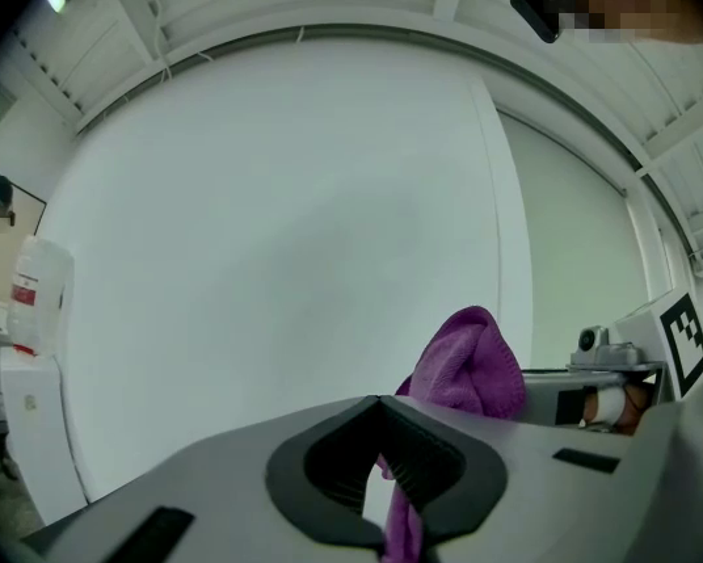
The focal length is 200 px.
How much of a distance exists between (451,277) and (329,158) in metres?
0.393

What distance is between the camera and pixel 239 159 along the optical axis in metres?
0.473

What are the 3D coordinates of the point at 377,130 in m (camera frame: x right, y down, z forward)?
(0.058, -0.408, 0.469)

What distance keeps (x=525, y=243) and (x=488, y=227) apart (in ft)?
0.363

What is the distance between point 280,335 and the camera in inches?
13.66

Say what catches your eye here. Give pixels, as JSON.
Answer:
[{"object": "cloth", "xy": [462, 368]}]

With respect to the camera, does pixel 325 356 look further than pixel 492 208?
No

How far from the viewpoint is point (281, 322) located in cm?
35.3

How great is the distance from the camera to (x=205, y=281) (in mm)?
387

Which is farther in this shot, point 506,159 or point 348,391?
point 506,159

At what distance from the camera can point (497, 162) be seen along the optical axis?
1.439 feet

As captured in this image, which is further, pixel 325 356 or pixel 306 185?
pixel 306 185

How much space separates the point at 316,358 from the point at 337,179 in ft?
1.241

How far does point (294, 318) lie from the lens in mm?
353

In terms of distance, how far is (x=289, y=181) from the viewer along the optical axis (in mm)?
434

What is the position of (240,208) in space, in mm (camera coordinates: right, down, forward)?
(-255, -171, 426)

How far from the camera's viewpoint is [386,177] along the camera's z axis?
0.422 meters

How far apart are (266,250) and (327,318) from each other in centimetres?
18.7
